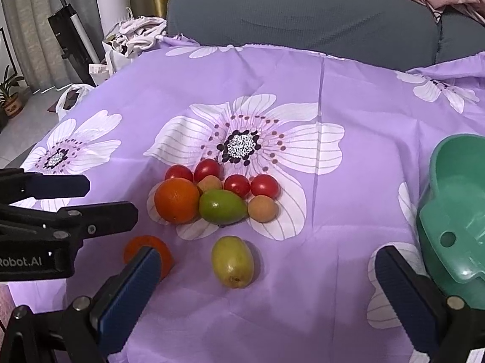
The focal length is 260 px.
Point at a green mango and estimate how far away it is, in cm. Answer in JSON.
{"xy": [222, 206], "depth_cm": 23.2}
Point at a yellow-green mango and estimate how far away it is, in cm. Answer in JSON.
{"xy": [233, 262], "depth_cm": 18.8}
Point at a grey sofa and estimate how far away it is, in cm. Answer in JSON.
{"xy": [292, 10], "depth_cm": 55.0}
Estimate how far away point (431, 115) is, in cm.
37.3
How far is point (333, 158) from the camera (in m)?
0.28
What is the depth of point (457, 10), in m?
0.43
